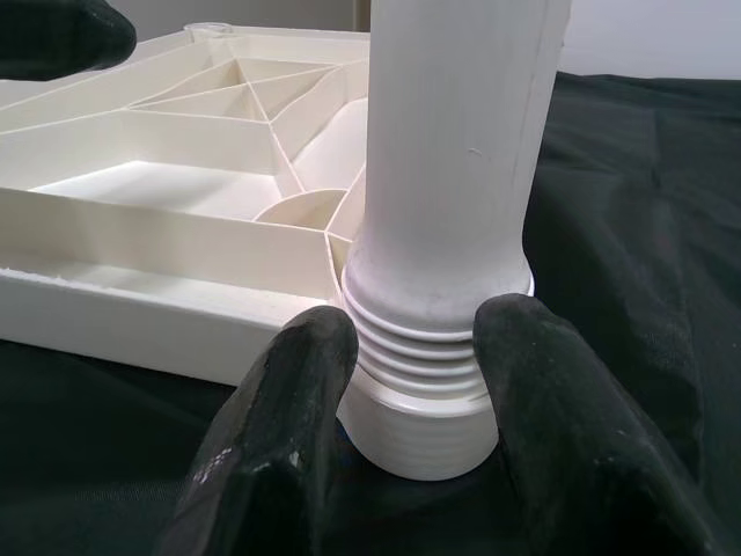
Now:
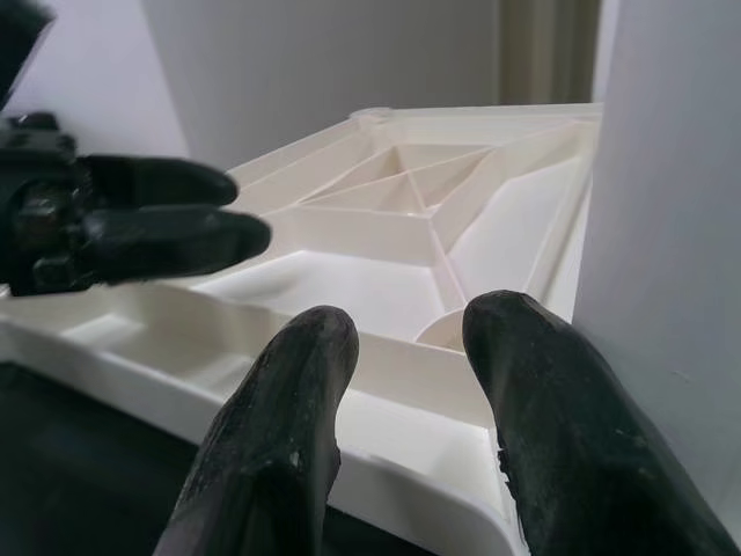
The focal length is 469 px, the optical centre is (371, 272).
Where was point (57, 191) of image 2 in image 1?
out of view
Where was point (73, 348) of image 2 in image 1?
out of view
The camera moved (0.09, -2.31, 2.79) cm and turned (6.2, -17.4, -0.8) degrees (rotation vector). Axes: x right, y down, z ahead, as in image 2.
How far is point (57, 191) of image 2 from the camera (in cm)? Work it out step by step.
Same point in image 1: out of view, so can't triangulate
Estimated depth ≈ 15.0 cm
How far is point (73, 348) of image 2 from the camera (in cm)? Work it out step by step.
Same point in image 1: out of view, so can't triangulate
Estimated depth ≈ 20.9 cm
